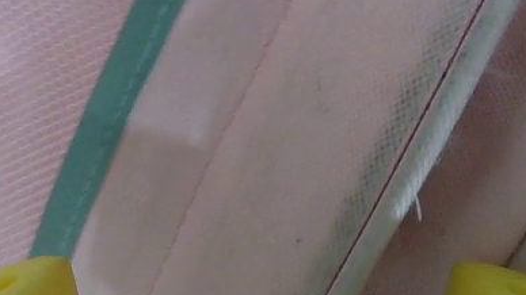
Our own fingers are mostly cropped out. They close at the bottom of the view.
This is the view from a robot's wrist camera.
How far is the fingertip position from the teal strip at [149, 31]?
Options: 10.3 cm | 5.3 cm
5.3 cm
